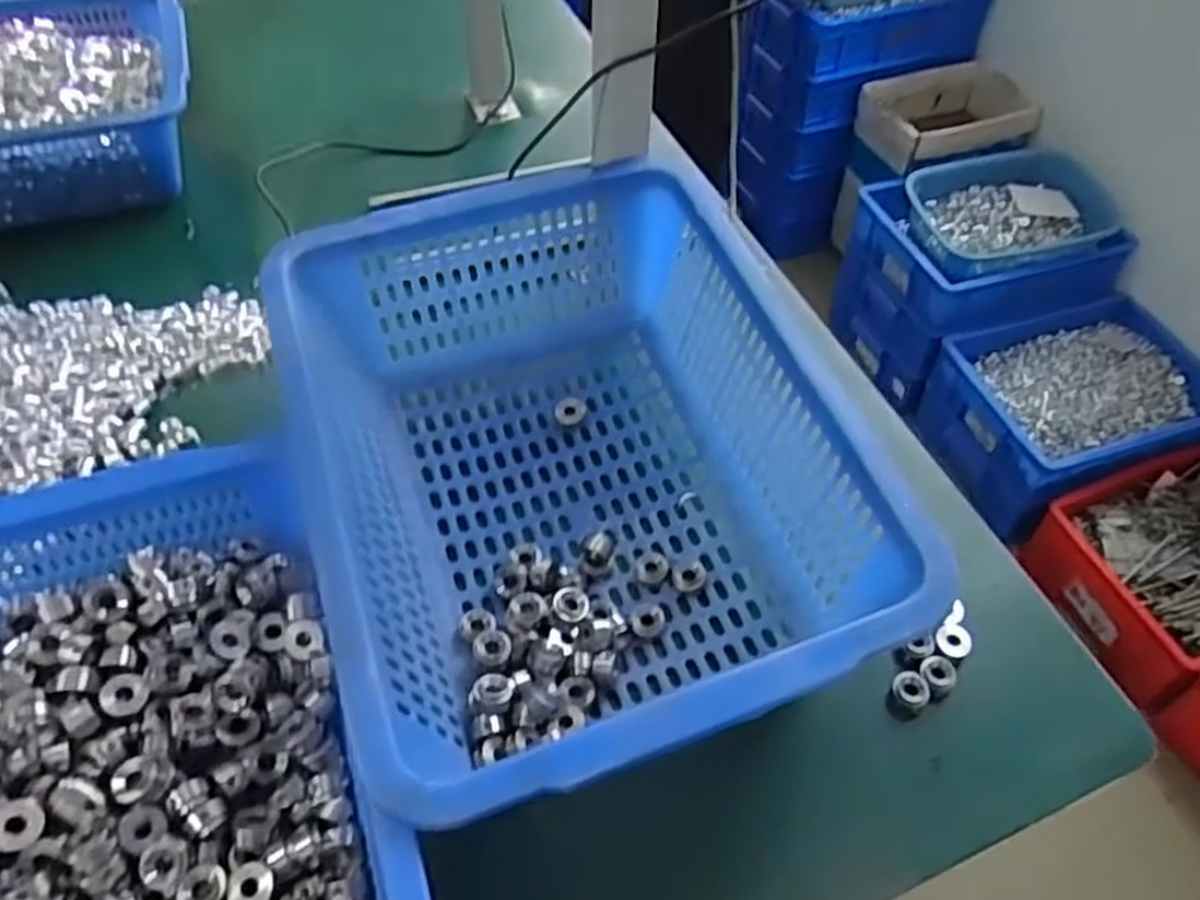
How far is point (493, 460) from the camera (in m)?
0.423
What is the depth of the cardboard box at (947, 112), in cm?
177.8
